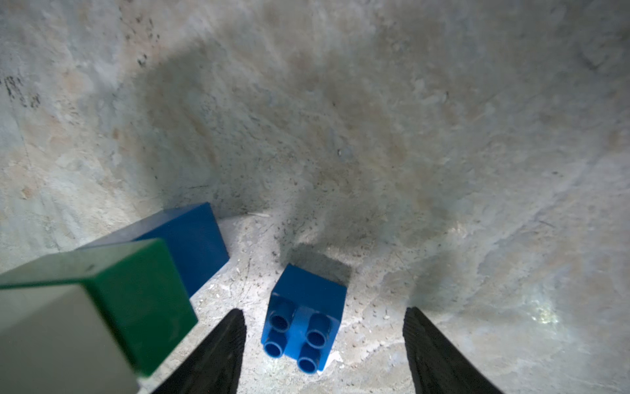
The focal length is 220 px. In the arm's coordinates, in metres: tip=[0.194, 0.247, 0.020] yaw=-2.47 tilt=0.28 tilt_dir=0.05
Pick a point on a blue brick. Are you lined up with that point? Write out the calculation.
Blue brick: pixel (307, 301)
Going straight down, the gripper lands at: (322, 320)
Error right in the image ≈ -0.007 m
Error up in the image ≈ 0.008 m
Image right, in the arm's axes = (cos(yaw), sin(yaw)) = (cos(-2.47), sin(-2.47)) = (-0.783, -0.622)
Image up, in the arm's axes = (-sin(yaw), cos(yaw)) = (0.622, -0.783)
Move = error right × image right + error up × image up = -0.007 × (-0.783, -0.622) + 0.008 × (0.622, -0.783) = (0.010, -0.002) m
Target = tip + move = (0.194, 0.247) + (0.010, -0.002) = (0.204, 0.245) m
Length of the move = √(0.010² + (-0.002)²) = 0.010 m
Lined up (within 0.02 m)? 0.010 < 0.02, so yes
